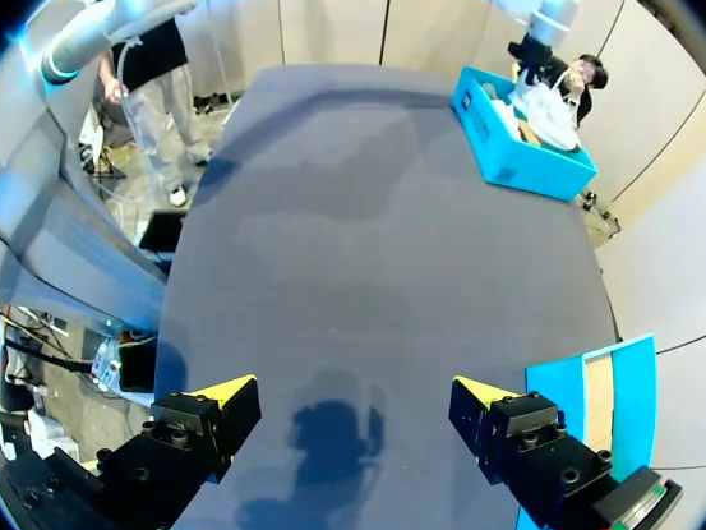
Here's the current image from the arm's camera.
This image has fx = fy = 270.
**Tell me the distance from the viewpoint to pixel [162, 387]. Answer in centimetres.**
~33.5 cm

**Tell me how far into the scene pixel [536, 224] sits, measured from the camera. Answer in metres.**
~0.512 m

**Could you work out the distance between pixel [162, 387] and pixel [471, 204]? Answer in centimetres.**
~68.2 cm

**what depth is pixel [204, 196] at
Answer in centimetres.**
~49.8 cm

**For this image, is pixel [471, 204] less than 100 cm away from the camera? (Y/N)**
Y

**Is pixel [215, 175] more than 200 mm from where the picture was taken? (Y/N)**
Y

